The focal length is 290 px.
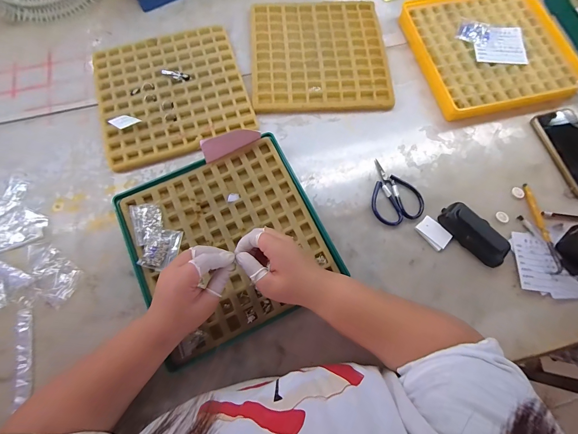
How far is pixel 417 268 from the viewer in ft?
1.47

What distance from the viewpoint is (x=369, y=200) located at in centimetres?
48.0

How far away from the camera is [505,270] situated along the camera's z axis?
1.463ft

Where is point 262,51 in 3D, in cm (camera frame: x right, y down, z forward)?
(-5.1, -32.1, 56.2)

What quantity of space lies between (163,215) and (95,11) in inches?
20.05

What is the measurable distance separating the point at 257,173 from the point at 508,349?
45.0 centimetres

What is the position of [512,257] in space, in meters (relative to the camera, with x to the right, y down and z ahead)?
(0.348, 0.063, 0.450)

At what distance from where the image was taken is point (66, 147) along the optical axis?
50.1 cm

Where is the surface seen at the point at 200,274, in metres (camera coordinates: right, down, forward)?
(-0.095, 0.062, 0.308)

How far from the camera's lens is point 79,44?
0.58 meters

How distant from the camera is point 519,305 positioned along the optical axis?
43.3 centimetres

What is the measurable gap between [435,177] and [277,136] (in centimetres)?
28.4

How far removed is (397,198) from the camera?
0.48 m

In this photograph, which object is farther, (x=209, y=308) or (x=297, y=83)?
(x=297, y=83)

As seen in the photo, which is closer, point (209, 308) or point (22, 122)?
point (209, 308)

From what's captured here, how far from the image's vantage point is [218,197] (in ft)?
1.50

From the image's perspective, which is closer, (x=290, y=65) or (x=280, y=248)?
(x=280, y=248)

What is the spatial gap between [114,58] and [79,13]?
0.569 feet

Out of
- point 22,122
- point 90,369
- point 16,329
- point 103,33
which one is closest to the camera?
point 90,369

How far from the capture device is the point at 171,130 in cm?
50.3

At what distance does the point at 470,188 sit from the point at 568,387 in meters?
0.78

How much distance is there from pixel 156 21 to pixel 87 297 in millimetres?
548

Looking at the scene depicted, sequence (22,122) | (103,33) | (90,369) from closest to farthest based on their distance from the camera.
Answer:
(90,369), (22,122), (103,33)
